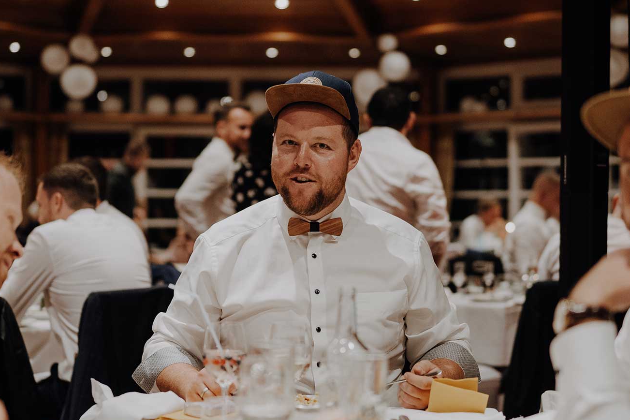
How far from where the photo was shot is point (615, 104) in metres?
1.42

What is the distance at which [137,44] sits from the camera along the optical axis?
10776 millimetres

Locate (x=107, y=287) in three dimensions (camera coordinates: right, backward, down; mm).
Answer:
(-982, -4077, 368)

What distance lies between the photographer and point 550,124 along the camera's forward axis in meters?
10.9

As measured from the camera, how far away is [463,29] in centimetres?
982

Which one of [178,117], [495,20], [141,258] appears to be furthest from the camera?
[178,117]

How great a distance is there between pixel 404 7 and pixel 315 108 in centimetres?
788

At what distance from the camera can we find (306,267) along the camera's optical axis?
2631 mm

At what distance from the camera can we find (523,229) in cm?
808

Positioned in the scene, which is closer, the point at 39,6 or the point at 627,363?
the point at 627,363

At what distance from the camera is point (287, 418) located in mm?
1509

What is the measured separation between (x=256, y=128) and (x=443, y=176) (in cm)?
686

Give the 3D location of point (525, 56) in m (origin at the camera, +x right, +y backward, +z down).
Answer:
(2.67, -11.04, -1.95)

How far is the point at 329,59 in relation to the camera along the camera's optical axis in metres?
11.3

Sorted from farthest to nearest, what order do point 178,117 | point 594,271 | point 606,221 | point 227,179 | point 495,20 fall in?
point 178,117, point 495,20, point 227,179, point 606,221, point 594,271

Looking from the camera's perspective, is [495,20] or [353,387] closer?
[353,387]

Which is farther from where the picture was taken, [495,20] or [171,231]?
[171,231]

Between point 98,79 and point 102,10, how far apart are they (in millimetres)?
1558

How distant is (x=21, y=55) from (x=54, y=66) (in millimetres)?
1933

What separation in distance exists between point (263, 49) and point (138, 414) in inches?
368

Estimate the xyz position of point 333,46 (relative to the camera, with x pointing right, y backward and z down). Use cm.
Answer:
(23, -1075, -201)

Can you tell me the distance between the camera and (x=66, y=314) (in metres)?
4.03

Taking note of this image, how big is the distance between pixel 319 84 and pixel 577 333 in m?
1.40
